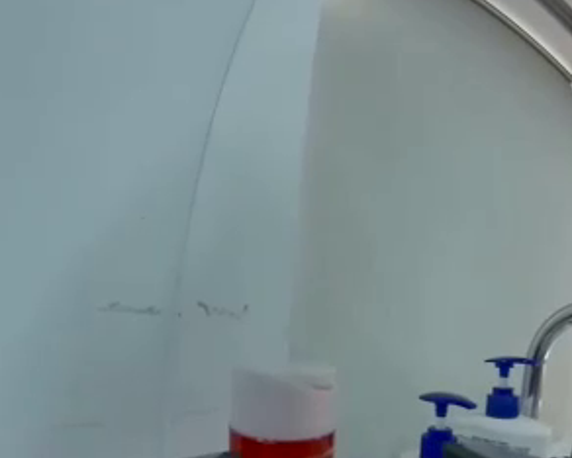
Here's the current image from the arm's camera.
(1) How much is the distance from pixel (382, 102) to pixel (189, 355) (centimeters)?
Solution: ~61.0 cm
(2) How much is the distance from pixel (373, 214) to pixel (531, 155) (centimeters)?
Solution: ~72.7 cm
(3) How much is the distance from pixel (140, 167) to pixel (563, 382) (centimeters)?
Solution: ~101.0 cm
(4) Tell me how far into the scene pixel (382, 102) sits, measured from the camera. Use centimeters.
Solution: ~61.3 cm
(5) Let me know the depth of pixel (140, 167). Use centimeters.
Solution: ~26.3 cm
